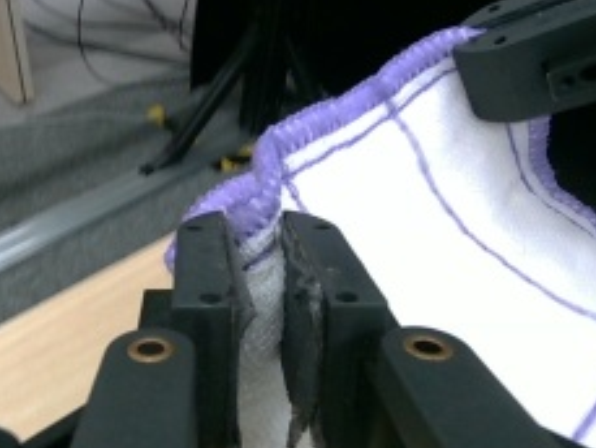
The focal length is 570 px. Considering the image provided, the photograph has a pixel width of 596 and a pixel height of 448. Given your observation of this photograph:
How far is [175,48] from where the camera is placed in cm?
178.0

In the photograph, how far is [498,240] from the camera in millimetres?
141

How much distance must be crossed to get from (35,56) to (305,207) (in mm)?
1759

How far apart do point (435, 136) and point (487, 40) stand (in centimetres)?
2.8

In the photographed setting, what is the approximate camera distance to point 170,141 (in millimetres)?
1343

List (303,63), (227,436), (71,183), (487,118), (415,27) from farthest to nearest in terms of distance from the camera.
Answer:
(303,63) > (71,183) > (415,27) > (487,118) > (227,436)

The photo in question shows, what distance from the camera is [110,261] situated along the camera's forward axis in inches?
44.85

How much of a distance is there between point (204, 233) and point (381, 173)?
5.2cm

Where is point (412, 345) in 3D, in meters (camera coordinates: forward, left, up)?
(0.072, -0.013, -0.015)

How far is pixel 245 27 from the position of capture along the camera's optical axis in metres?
1.320

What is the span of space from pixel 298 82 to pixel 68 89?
656 mm

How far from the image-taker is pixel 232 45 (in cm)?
134.9

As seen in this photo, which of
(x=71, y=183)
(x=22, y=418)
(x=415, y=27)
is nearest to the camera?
(x=22, y=418)

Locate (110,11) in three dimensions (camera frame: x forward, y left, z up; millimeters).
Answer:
(1859, 643, 731)

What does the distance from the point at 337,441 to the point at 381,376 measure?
0.015 meters

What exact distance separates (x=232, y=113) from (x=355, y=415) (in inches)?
61.16

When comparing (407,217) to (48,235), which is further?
(48,235)

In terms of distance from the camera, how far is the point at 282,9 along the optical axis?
4.113 ft

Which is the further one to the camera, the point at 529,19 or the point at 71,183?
the point at 71,183

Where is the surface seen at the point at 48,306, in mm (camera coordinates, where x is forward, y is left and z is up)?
(335, 157, -52)

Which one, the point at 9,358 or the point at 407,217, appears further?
the point at 9,358

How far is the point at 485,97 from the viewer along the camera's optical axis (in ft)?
0.467

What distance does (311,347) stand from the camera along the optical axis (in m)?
0.081
